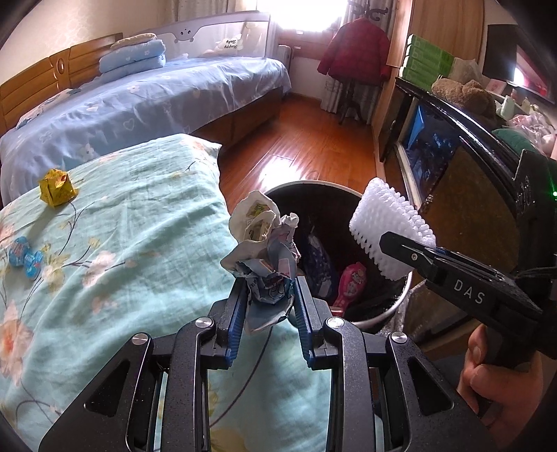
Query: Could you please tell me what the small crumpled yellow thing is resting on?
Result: The crumpled yellow thing is on the pale teal floral cover.
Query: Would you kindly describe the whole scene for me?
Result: This is a bedroom with a reddish-brown floor, a pale teal floral cover in the foreground and a wooden bed with a bluish cover behind it. A round black bin with some items inside stands near the middle, and a dark red garment hangs in the background. Black gripper-like parts and a hand can be seen in the foreground.
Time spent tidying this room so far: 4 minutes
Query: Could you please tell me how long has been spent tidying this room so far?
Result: So far, 4 minutes have been spent tidying this room.
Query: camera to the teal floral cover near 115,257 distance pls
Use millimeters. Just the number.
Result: 158
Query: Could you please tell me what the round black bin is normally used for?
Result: Holding rubbish or other items
